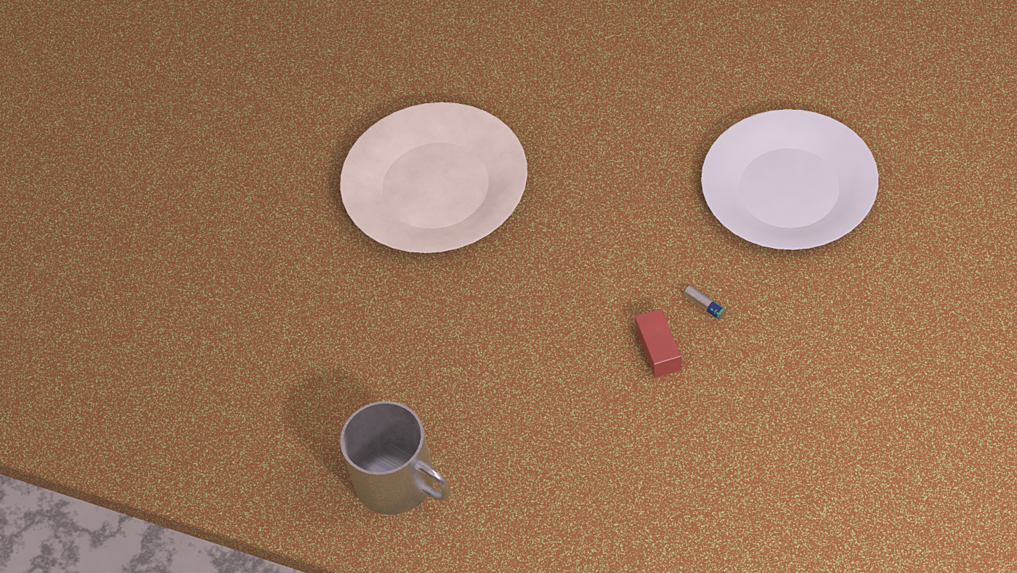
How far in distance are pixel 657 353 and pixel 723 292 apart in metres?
0.124

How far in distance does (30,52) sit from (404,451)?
2.559ft

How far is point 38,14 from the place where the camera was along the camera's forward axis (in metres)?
2.489

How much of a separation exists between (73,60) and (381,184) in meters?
0.458

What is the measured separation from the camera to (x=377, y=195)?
2.268m

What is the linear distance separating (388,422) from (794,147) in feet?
1.931

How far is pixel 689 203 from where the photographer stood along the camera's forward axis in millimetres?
2229

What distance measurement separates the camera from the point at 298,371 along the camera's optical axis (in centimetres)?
214.9

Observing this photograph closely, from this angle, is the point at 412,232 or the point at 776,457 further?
the point at 412,232

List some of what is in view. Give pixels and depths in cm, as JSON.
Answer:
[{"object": "box", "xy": [658, 342], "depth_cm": 209.4}, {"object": "plate", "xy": [789, 179], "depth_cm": 223.1}]

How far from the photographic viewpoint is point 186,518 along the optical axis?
2.059 m

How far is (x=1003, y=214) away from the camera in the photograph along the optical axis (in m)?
2.182

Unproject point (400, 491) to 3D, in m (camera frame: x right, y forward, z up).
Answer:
(-0.111, 2.003, -0.212)

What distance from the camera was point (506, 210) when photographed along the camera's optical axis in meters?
2.223

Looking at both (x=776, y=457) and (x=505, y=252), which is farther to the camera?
(x=505, y=252)

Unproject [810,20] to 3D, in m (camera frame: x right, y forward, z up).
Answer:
(0.368, 2.367, 0.324)

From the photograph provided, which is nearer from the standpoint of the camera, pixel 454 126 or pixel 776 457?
pixel 776 457

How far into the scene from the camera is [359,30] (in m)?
2.425
